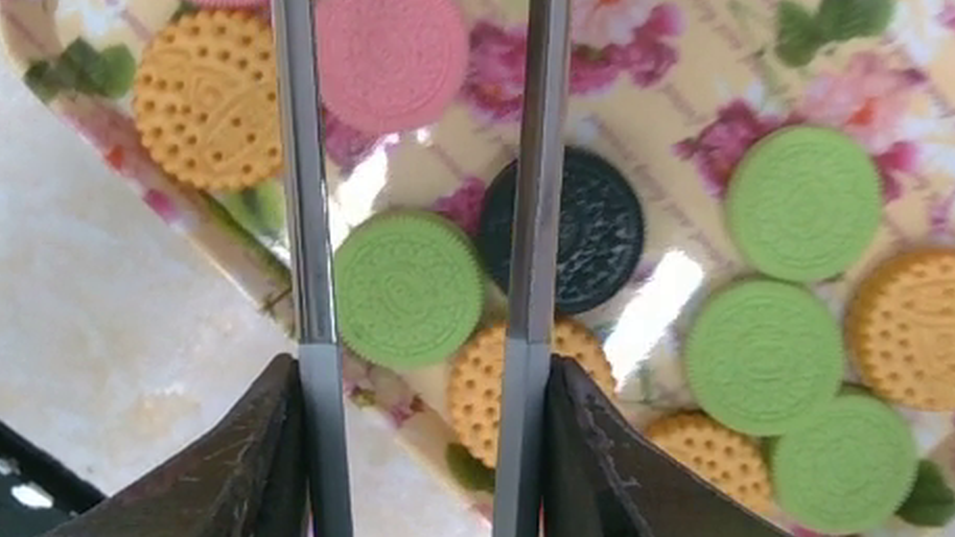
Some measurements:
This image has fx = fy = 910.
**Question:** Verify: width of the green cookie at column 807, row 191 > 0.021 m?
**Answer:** yep

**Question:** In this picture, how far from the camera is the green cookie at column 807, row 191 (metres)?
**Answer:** 0.254 m.

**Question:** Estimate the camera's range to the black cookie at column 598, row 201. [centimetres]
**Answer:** The camera is 25.2 cm from the black cookie at column 598, row 201.

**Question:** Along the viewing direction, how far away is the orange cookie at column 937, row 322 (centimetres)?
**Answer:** Depth: 25.7 cm.

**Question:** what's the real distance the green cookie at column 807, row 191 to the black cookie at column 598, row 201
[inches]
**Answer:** approx 2.3 in

